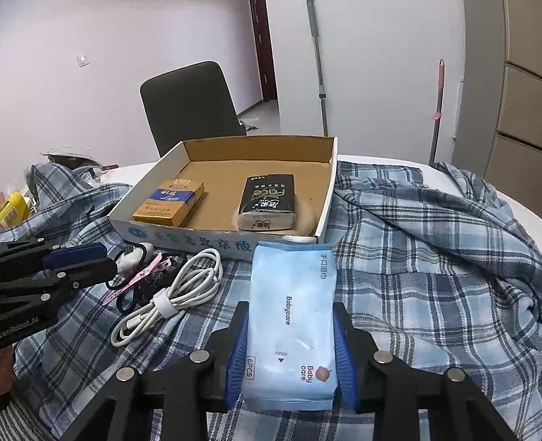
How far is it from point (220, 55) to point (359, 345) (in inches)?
133.79

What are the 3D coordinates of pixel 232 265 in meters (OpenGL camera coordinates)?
(-0.035, -0.040, -0.226)

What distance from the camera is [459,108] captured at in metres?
0.895

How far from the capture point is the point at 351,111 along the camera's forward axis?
1.155 metres

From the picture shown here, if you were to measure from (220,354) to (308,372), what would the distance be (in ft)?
0.129

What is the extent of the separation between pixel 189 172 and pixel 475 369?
408 mm

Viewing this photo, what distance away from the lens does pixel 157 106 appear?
0.890 metres

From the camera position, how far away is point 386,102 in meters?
1.053

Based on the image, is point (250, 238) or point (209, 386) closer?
point (209, 386)

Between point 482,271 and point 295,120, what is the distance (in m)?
1.279

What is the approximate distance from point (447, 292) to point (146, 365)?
0.803ft

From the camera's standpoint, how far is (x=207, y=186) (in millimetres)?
331

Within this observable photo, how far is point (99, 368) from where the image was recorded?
15.0 centimetres

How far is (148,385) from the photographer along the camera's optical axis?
0.206 feet

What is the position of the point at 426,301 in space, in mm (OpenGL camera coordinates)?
(122, -62, -164)

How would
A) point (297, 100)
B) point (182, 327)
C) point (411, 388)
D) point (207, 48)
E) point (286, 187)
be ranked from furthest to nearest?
point (207, 48), point (297, 100), point (286, 187), point (182, 327), point (411, 388)

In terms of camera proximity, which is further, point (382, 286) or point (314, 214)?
point (314, 214)

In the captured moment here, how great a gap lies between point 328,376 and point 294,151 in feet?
0.965

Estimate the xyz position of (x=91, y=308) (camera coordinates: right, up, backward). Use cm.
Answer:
(-18.9, -8.5, -20.3)

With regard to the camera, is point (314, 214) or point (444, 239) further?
point (314, 214)

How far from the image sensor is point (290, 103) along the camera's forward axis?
4.079 feet

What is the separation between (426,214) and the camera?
0.207 metres

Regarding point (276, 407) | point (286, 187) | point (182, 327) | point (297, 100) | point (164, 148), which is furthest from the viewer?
point (297, 100)
